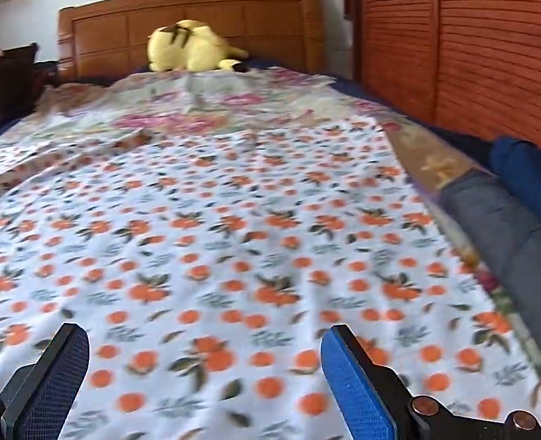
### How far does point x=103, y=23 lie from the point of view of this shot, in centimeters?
175.5

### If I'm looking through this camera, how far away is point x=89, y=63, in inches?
71.0

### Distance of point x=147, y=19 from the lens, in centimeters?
178.9

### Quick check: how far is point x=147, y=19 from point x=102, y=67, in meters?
0.369

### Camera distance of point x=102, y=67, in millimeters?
1820

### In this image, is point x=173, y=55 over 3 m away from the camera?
No

